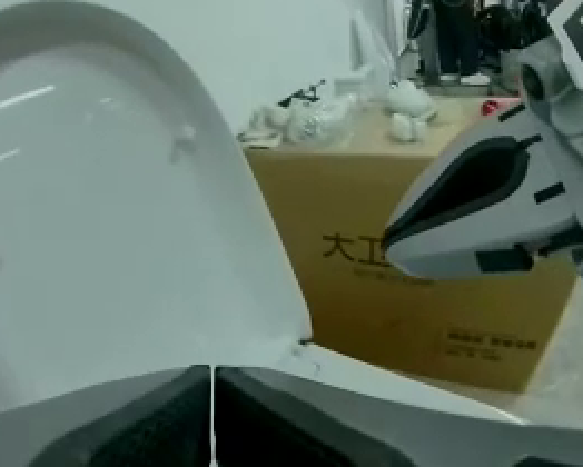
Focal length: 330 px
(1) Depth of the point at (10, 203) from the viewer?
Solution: Approximately 0.205 metres.
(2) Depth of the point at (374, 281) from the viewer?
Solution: Approximately 0.847 metres.
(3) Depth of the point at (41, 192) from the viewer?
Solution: Approximately 0.230 metres.
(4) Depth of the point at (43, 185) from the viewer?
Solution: Approximately 0.232 metres.
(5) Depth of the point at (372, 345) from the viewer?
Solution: Approximately 0.969 metres.
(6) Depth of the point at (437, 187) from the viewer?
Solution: Approximately 0.202 metres.
